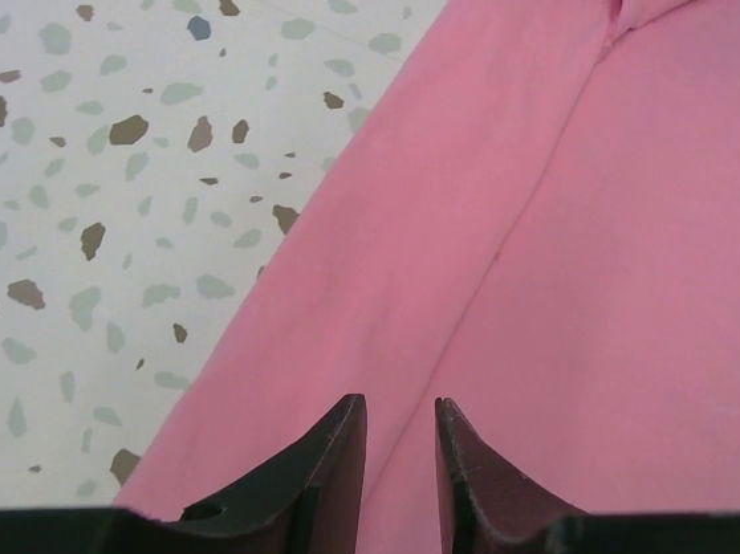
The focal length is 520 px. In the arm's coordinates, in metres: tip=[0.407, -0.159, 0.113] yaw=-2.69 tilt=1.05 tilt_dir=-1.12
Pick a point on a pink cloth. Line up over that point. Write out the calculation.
Pink cloth: at (573, 235)
Where the gripper would land: (408, 418)
Error right in the image ≈ 0.086 m
Error up in the image ≈ 0.094 m
Image right, in the arm's axes = (cos(yaw), sin(yaw)) = (cos(-2.69), sin(-2.69)) = (-0.900, -0.436)
Image up, in the arm's axes = (-sin(yaw), cos(yaw)) = (0.436, -0.900)
Move = error right × image right + error up × image up = 0.086 × (-0.900, -0.436) + 0.094 × (0.436, -0.900) = (-0.036, -0.122) m
New position = tip + move = (0.407, -0.159) + (-0.036, -0.122) = (0.371, -0.281) m
Length of the move = √((-0.036)² + (-0.122)²) = 0.127 m
Lined up before the move (within 0.02 m)? 0.127 ≥ 0.02, so no
